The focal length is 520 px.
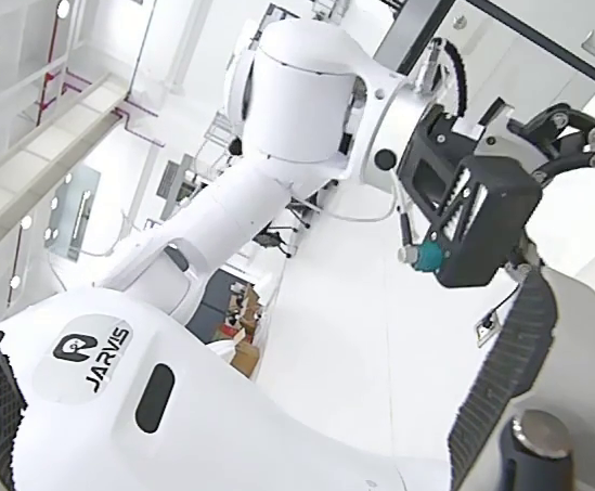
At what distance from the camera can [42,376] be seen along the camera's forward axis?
383 millimetres

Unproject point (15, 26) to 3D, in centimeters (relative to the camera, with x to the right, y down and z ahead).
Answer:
(-283.2, -215.7, 511.6)

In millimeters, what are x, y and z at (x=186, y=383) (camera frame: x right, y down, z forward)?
(-102, 122, 444)

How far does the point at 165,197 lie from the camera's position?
19.813 feet

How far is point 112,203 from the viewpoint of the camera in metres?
6.03

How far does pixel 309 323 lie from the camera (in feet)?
14.81

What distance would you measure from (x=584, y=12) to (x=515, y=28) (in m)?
0.12

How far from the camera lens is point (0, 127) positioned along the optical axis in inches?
208.14

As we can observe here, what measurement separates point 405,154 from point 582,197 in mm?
505

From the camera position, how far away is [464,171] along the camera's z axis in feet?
0.88

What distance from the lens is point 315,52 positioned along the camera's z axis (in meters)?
0.35

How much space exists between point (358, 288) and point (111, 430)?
395.6 cm

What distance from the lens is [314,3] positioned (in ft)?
15.90

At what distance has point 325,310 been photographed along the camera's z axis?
4.43m

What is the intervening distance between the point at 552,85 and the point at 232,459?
0.90 meters

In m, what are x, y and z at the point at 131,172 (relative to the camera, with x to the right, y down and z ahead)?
(-2.002, -0.821, 6.044)

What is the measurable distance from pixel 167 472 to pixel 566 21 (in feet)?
3.19
